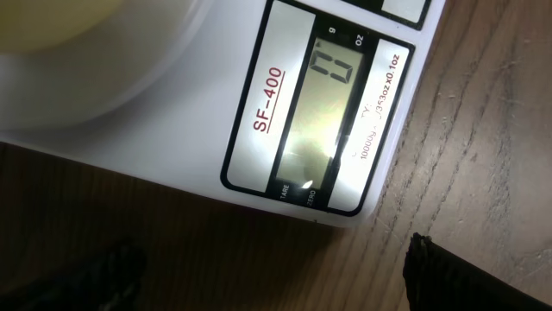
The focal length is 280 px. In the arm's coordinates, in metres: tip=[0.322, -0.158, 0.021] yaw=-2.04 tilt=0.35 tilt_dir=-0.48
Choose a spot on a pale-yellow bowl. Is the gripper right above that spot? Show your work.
Pale-yellow bowl: at (40, 22)
Going straight down, the gripper lands at: (275, 223)
Offset right in the image ≈ -0.065 m
Offset up in the image ≈ 0.071 m
Image right, in the arm's axes = (cos(yaw), sin(yaw)) = (cos(-2.04), sin(-2.04)) = (-0.452, -0.892)
Image up, in the arm's axes = (-sin(yaw), cos(yaw)) = (0.892, -0.452)
Move = offset right × image right + offset up × image up = -0.065 × (-0.452, -0.892) + 0.071 × (0.892, -0.452) = (0.093, 0.026) m
New position = tip + move = (0.322, -0.158) + (0.093, 0.026) = (0.415, -0.132) m
Length of the move = √(0.093² + 0.026²) = 0.097 m
Lined up (within 0.02 m)? 0.097 ≥ 0.02, so no
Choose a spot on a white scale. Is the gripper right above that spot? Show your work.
White scale: at (261, 130)
Going straight down, the gripper lands at: (275, 223)
Offset right in the image ≈ -0.006 m
Offset up in the image ≈ 0.042 m
Image right, in the arm's axes = (cos(yaw), sin(yaw)) = (cos(-2.04), sin(-2.04)) = (-0.452, -0.892)
Image up, in the arm's axes = (-sin(yaw), cos(yaw)) = (0.892, -0.452)
Move = offset right × image right + offset up × image up = -0.006 × (-0.452, -0.892) + 0.042 × (0.892, -0.452) = (0.040, -0.014) m
New position = tip + move = (0.322, -0.158) + (0.040, -0.014) = (0.362, -0.172) m
Length of the move = √(0.040² + (-0.014)²) = 0.042 m
Lined up (within 0.02 m)? 0.042 ≥ 0.02, so no
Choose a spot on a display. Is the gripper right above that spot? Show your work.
Display: at (334, 64)
Going straight down, the gripper lands at: (275, 223)
Offset right in the image ≈ 0.020 m
Offset up in the image ≈ 0.065 m
Image right, in the arm's axes = (cos(yaw), sin(yaw)) = (cos(-2.04), sin(-2.04)) = (-0.452, -0.892)
Image up, in the arm's axes = (-sin(yaw), cos(yaw)) = (0.892, -0.452)
Move = offset right × image right + offset up × image up = 0.020 × (-0.452, -0.892) + 0.065 × (0.892, -0.452) = (0.049, -0.047) m
New position = tip + move = (0.322, -0.158) + (0.049, -0.047) = (0.371, -0.205) m
Length of the move = √(0.049² + (-0.047)²) = 0.068 m
Lined up (within 0.02 m)? 0.068 ≥ 0.02, so no
